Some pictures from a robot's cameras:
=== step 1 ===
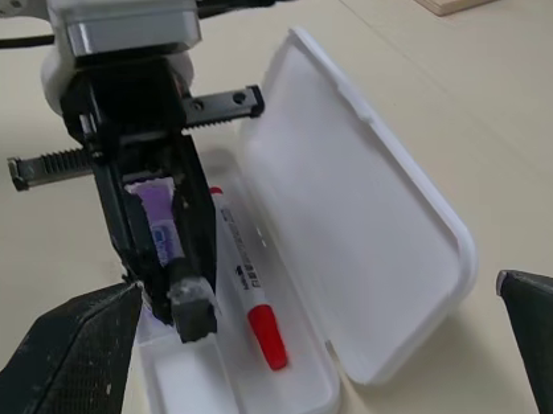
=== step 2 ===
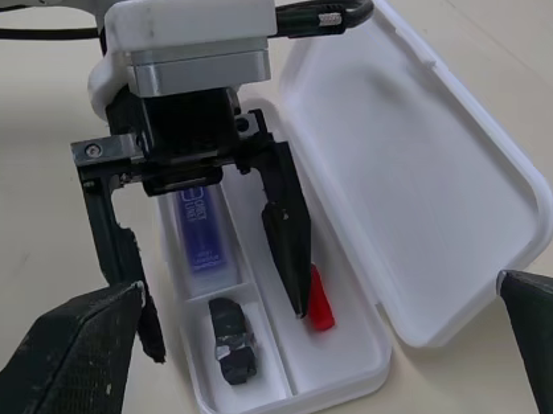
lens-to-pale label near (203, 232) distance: 270 millimetres
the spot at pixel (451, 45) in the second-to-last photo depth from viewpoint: 467 millimetres
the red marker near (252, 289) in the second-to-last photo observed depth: 281 millimetres
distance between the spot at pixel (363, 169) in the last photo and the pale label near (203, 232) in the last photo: 88 millimetres
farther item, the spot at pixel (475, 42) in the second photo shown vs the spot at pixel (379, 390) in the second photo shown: the spot at pixel (475, 42) in the second photo shown
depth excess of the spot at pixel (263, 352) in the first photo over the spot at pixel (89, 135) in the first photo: 49 millimetres
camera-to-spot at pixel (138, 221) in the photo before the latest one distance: 206 millimetres
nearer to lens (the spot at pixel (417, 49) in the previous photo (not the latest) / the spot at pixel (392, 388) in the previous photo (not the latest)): the spot at pixel (392, 388) in the previous photo (not the latest)
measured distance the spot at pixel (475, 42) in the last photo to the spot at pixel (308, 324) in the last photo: 269 millimetres
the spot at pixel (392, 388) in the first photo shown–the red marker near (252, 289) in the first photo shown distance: 89 millimetres
